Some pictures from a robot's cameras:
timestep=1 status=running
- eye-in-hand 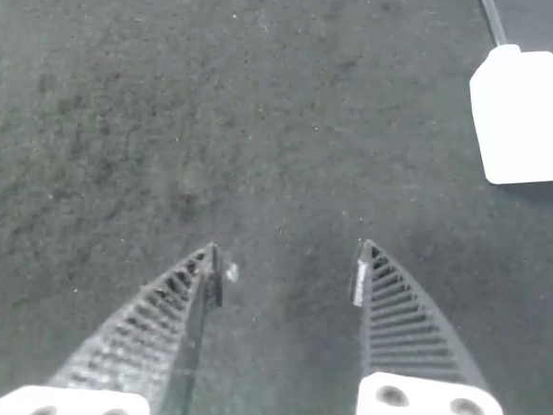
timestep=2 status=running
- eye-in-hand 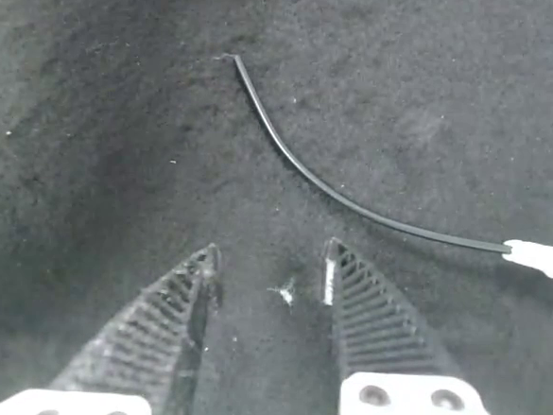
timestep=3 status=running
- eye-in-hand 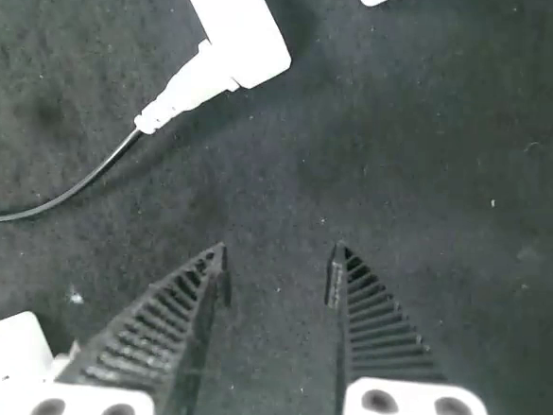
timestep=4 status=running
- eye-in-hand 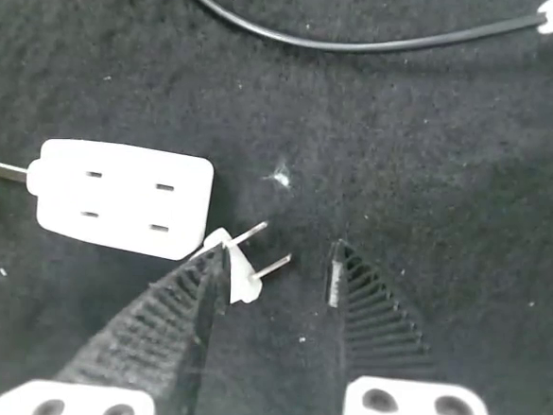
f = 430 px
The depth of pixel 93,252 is 5.6 inches.
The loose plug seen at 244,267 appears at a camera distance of 5.3 inches.
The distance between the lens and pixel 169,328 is 3.7 inches.
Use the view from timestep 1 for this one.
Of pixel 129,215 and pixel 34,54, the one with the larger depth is pixel 34,54.
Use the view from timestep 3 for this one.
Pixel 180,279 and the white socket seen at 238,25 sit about 3.2 inches from each other.
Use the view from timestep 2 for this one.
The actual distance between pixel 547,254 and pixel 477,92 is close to 2.6 inches.
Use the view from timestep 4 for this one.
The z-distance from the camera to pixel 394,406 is 3.0 inches.
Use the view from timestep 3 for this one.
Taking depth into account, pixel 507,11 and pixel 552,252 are 3.4 inches apart.
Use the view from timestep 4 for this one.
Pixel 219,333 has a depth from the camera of 5.6 inches.
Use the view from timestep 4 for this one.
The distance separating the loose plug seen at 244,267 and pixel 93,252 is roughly 2.1 inches.
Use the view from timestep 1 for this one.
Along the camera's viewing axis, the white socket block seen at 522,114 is 6.4 inches out.
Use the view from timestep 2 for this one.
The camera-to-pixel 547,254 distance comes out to 6.0 inches.
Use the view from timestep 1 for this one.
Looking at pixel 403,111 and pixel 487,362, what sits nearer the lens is pixel 487,362.
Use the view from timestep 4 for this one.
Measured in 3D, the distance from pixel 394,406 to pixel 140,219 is 3.4 inches.
